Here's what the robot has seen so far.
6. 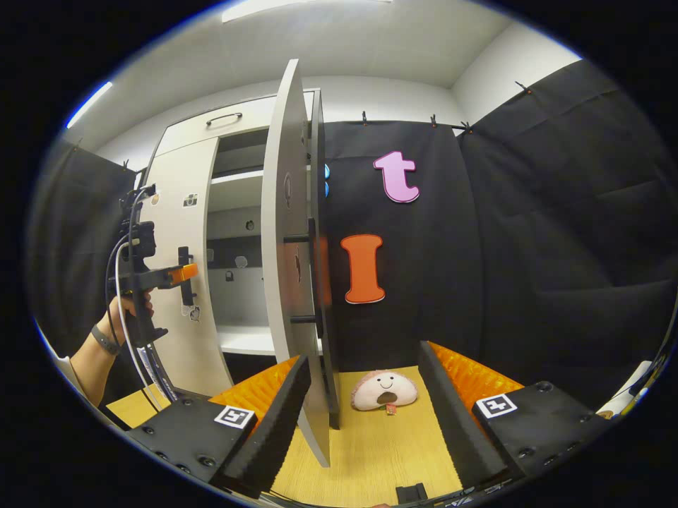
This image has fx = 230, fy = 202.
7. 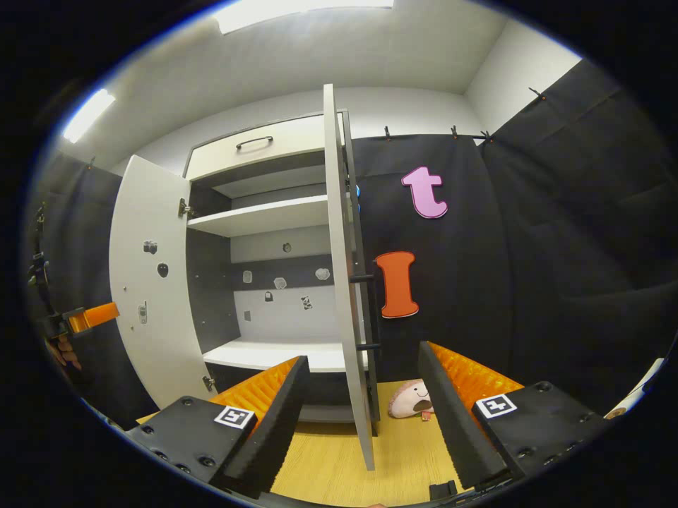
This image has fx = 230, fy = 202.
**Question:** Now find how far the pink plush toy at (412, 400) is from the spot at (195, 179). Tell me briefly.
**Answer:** ~1023 millimeters

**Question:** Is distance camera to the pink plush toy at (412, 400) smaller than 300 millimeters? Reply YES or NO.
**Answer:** NO.

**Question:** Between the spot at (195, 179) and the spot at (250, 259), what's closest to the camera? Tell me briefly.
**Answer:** The spot at (195, 179), it seems.

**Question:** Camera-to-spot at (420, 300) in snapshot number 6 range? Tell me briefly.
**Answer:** The depth is 842 millimeters.

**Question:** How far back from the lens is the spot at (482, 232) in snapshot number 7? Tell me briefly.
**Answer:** It's roughly 828 millimeters from the lens.

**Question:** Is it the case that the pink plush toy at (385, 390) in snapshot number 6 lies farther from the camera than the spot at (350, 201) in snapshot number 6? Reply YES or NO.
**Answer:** NO.

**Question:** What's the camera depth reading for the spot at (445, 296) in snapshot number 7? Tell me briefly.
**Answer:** Maybe 832 millimeters.

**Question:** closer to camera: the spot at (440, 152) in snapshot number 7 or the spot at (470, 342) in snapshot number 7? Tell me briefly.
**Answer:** The spot at (470, 342) in snapshot number 7 sits closer.

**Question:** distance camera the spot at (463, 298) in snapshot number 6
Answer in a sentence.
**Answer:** The spot at (463, 298) in snapshot number 6 sits about 815 millimeters away.

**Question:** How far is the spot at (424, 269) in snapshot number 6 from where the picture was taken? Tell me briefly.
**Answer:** Close to 851 millimeters.

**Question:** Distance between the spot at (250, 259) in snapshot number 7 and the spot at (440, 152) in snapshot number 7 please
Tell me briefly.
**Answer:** Around 1028 millimeters.

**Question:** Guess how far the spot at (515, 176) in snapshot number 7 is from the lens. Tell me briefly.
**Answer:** Estimated at 740 millimeters.

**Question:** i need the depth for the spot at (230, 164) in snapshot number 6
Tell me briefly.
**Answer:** It's about 658 millimeters away.

